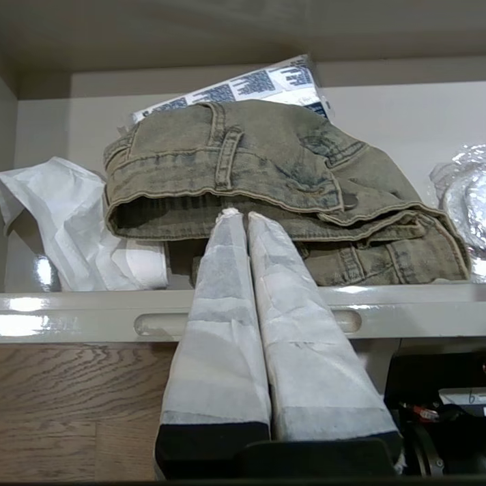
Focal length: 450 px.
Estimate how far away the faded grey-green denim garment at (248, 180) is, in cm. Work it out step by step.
Actual span ≈ 28.0 cm
Edge pixels: (108, 146), (458, 232)
Span in pixels = √((458 - 108)² + (232 - 146)²) = 360 px
Distance = focal length · actual span / span in pixels = 450 · 28.0 / 360 = 35.0 cm
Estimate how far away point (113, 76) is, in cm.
51.6
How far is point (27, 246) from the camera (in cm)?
48.2
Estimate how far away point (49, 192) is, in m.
0.405
